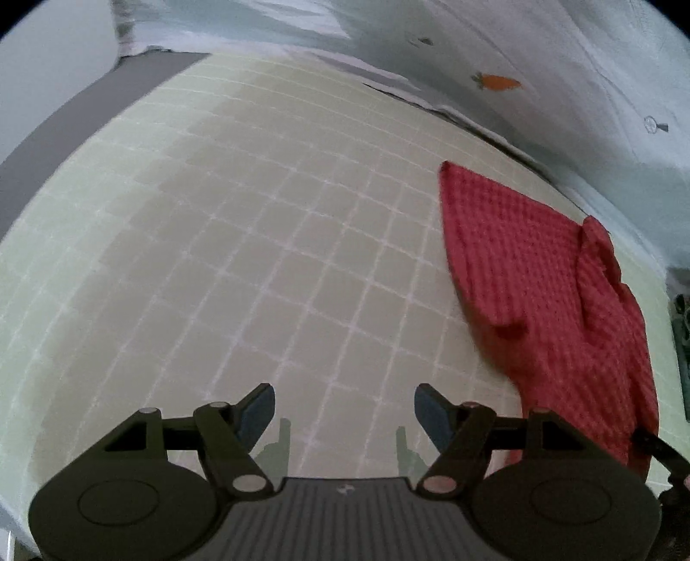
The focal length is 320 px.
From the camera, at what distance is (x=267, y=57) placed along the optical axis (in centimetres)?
41.5

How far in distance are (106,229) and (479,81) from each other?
51.2 centimetres

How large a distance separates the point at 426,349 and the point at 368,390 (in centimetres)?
6.3

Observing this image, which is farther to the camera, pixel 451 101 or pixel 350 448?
pixel 451 101

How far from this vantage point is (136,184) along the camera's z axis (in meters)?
0.268

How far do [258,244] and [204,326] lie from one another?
85 millimetres

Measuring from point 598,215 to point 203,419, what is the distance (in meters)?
0.668

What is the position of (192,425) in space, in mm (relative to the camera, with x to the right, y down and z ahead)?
(-46, 35, 88)

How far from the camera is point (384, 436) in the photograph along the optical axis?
0.735 ft

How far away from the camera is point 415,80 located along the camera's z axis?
40.3cm

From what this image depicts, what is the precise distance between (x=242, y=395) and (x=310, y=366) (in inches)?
2.14

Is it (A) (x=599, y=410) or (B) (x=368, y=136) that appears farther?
(B) (x=368, y=136)

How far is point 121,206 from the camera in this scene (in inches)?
10.02

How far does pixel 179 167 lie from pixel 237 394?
24.7 centimetres

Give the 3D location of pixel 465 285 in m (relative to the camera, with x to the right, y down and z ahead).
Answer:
(0.118, -0.028, 0.289)

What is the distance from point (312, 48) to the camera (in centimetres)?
41.2

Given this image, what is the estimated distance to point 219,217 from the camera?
27.0 cm

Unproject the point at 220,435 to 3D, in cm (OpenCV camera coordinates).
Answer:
(-3.3, 3.3, 8.0)

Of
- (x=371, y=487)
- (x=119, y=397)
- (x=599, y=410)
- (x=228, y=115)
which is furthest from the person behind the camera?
(x=228, y=115)

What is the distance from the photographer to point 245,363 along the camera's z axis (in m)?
0.225

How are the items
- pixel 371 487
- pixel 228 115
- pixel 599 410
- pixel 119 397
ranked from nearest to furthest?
pixel 371 487 → pixel 119 397 → pixel 599 410 → pixel 228 115

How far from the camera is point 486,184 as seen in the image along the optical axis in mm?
358

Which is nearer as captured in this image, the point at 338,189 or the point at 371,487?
the point at 371,487
